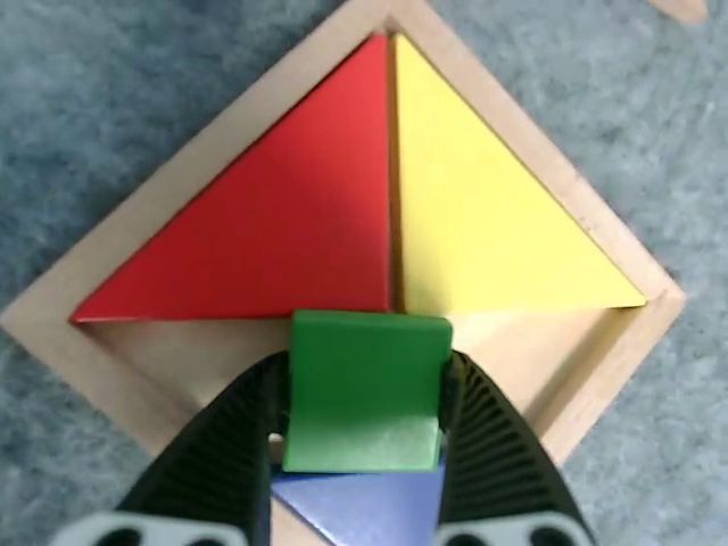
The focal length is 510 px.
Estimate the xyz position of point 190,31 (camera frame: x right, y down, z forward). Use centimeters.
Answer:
(-4.4, -5.7, 12.1)

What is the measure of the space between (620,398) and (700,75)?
3.96 inches

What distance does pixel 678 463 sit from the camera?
152mm

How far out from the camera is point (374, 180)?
122mm

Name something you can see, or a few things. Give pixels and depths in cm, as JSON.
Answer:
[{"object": "red triangle", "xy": [273, 229], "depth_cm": 11.6}, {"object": "wooden tray", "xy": [637, 330], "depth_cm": 14.1}]

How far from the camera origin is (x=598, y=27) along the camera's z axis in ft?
0.484

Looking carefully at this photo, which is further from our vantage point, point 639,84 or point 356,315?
point 639,84

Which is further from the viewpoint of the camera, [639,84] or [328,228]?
[639,84]

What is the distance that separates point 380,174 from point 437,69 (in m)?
0.031

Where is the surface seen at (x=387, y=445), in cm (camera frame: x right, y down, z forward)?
(0.2, 3.8, 11.4)

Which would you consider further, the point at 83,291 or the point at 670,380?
the point at 670,380

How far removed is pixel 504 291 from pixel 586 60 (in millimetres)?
72

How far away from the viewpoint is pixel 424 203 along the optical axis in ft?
0.411

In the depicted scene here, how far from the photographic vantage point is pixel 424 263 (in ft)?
0.411

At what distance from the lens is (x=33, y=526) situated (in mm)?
111

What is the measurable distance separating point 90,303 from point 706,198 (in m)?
0.170

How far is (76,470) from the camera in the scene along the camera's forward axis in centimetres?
11.4

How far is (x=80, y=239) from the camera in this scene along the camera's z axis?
11.5cm
